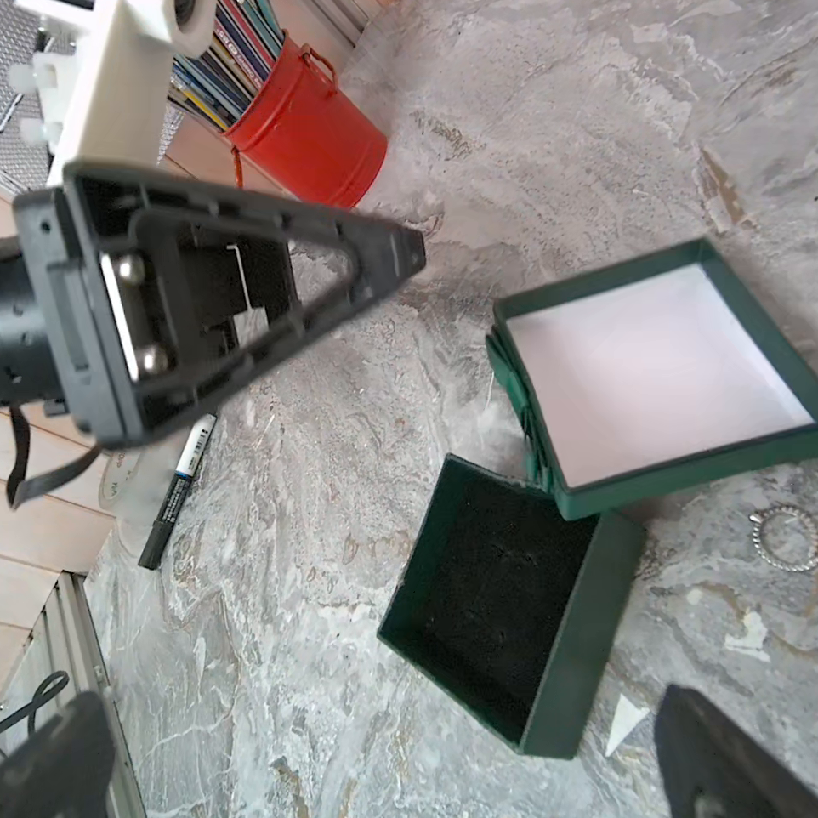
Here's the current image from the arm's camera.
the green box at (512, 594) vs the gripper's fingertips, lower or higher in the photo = higher
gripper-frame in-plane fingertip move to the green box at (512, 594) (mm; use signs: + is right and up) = +46, -78
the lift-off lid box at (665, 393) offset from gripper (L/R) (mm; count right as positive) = +92
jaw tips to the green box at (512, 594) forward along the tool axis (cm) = 10.7
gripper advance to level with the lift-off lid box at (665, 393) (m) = 0.114
